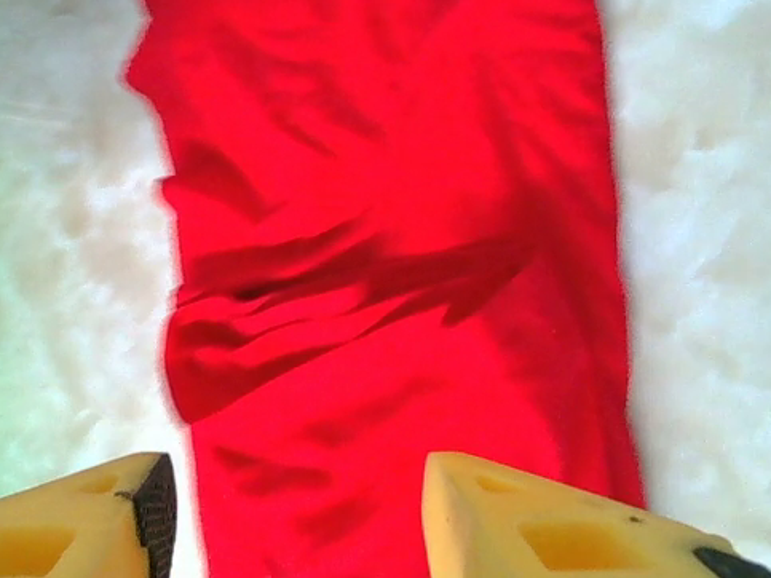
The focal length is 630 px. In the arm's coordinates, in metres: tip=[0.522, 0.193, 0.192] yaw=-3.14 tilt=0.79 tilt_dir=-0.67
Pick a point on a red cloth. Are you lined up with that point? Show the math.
Red cloth: at (366, 64)
Going straight down, the gripper lands at: (560, 356)
Gap right in the image: about -0.082 m
Gap up in the image: about 0.113 m
Image right, in the arm's axes = (cos(yaw), sin(yaw)) = (cos(-3.14), sin(-3.14)) = (-1.000, -0.002)
Image up, in the arm's axes = (-sin(yaw), cos(yaw)) = (0.002, -1.000)
Move = gap right * image right + gap up * image up = -0.082 * (-1.000, -0.002) + 0.113 * (0.002, -1.000) = (0.082, -0.113) m
Goal = tip + move = (0.522, 0.193) + (0.082, -0.113) = (0.604, 0.080) m
Distance to move = sqrt(0.082^2 + (-0.113)^2) = 0.140 m
Lined up (within 0.02 m)? 0.140 >= 0.02, so no
